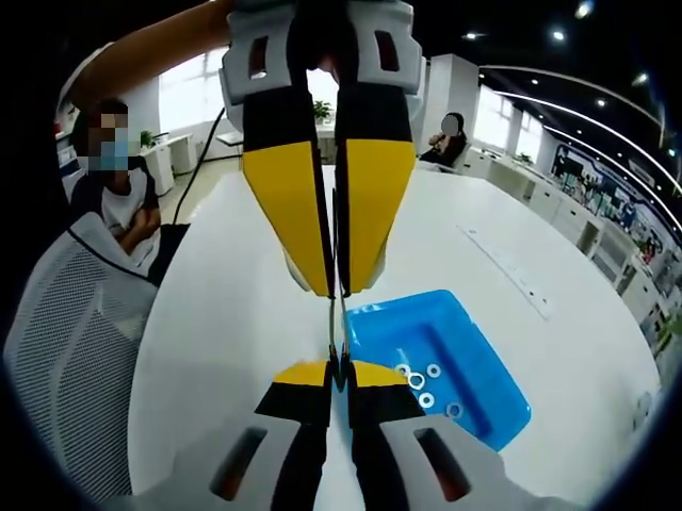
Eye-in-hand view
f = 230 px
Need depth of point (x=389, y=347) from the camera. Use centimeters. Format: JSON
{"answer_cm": 22.1}
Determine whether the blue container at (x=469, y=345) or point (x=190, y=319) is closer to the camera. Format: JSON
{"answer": "blue container at (x=469, y=345)"}
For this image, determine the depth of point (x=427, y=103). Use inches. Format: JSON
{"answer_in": 128.0}
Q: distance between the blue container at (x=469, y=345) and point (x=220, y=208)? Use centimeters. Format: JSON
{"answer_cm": 52.9}
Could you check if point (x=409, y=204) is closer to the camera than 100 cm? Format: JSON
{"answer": true}
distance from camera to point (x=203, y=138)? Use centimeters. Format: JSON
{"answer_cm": 328.0}
